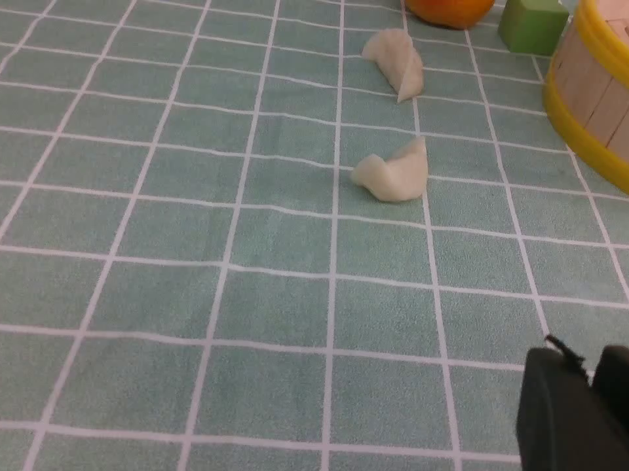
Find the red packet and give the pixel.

Not found.

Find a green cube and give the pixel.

(531, 24)

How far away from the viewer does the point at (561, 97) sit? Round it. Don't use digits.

Thirty-six centimetres.

